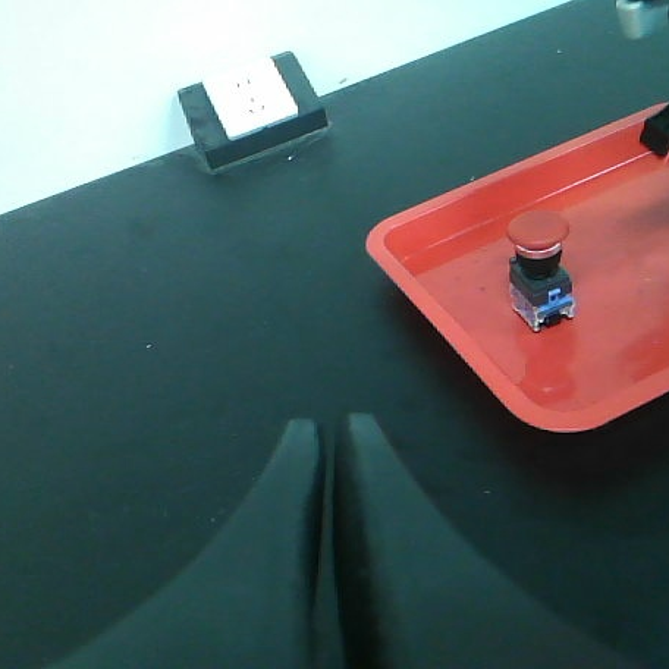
Find the true width of the socket at [247, 112]. Use cm. Digits only. -> 14.5
